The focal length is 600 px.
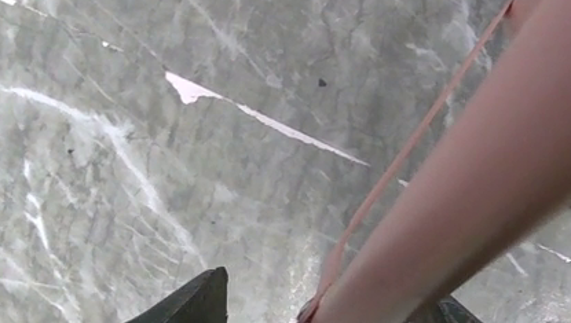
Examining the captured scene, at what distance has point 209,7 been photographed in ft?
0.886

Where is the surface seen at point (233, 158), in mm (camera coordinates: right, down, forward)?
(-22, -1, 268)

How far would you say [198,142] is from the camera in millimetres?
271

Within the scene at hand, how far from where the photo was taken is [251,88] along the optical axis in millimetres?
266

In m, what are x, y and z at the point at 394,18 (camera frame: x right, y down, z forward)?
(0.046, -0.060, 0.254)

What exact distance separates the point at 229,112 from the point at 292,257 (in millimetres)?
70

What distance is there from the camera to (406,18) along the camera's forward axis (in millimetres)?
253

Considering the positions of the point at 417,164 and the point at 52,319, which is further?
the point at 52,319

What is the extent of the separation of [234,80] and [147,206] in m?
0.069

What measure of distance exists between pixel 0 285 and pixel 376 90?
0.198 metres

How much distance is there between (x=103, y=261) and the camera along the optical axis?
0.279 meters

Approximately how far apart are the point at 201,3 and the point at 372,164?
0.336 ft

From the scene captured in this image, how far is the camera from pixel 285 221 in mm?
263

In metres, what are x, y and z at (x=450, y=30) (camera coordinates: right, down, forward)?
(0.070, -0.055, 0.250)

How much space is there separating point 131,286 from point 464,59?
0.588 ft

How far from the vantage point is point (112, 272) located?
278mm

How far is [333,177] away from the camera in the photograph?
0.259m

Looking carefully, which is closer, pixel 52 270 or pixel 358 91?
pixel 358 91

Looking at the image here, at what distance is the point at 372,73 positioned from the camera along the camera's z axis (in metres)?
0.256

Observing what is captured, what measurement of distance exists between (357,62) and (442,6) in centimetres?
4.2

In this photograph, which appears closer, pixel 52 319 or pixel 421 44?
pixel 421 44
